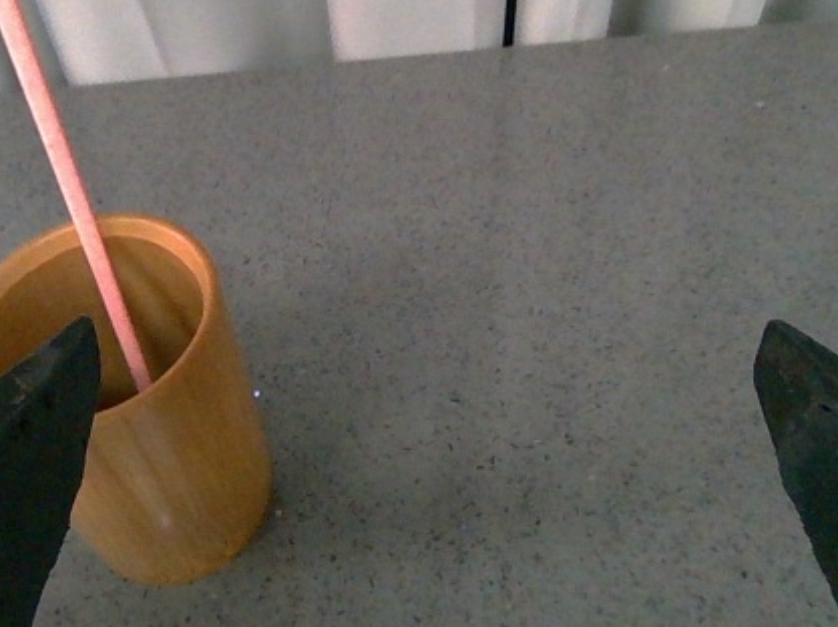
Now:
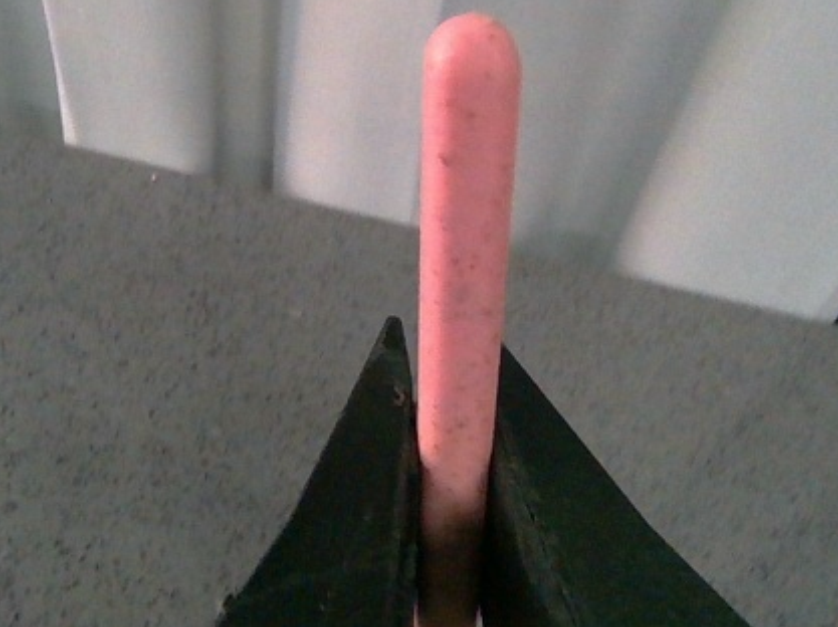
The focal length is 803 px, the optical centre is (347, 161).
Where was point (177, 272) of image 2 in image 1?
out of view
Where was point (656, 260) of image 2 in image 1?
[353, 44]
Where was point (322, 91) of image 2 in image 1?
out of view
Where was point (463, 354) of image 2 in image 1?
moved
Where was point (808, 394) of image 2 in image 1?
[468, 95]
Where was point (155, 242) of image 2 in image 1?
out of view
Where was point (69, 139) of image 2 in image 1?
out of view
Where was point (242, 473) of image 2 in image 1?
hidden
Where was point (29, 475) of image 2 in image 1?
out of view
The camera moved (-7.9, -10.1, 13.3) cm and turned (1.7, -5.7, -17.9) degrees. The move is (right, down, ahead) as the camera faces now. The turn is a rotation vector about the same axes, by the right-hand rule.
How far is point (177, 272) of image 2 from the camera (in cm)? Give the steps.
In image 1: out of view, so can't triangulate
Depth ≈ 38.4 cm
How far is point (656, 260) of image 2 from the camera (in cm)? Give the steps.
In image 1: (353, 44)
Lens distortion: small
With the camera's turn undone = (353, 44) rotated by (-1.7, 5.7, 17.9) degrees = (464, 87)
Shift in x = 464 - 656 = -192 px
Pixels from centre = 464 - 347 = 117 px
Depth = (focal length * move right - pixels from centre * move ahead) / shift = (803 * (-7.9) - 117 * 13.3) / (-192) = (-6343.7 - 1556.1) / (-192) = -7899.8 / (-192) = 41.1 cm
